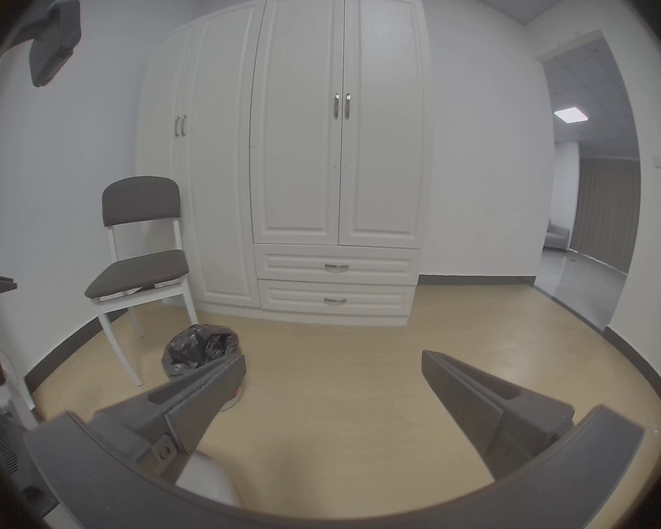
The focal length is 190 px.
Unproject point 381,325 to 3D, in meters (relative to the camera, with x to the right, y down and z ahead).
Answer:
(0.280, 0.334, 1.016)

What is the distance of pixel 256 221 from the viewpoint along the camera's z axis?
0.841m

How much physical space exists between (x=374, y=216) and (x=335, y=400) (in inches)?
29.18

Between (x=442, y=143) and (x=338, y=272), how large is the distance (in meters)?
1.204

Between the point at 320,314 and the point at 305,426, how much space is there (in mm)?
559

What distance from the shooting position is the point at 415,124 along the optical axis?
0.660 m

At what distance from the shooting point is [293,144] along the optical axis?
2.356ft

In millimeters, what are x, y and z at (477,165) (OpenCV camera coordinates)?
(1125, -742, 1151)

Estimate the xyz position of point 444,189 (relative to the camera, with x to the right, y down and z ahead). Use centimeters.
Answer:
(83.6, -54.5, 124.0)

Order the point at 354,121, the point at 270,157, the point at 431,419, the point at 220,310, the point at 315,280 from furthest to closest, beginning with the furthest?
the point at 220,310, the point at 315,280, the point at 270,157, the point at 354,121, the point at 431,419

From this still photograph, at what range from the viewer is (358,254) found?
0.867 metres

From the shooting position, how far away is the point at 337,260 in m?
0.882

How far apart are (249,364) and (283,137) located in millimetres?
971

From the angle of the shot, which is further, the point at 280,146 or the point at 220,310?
the point at 220,310

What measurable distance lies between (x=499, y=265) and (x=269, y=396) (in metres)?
1.982

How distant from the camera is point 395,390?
2.105 feet

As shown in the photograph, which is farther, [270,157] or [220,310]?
[220,310]

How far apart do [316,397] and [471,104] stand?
2057 mm

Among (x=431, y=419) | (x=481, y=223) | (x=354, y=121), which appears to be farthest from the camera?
(x=481, y=223)

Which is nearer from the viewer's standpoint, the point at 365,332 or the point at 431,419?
the point at 431,419

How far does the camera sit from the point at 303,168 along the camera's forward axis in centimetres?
75.3

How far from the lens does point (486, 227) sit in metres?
1.309

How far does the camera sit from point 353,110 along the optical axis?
2.154 ft
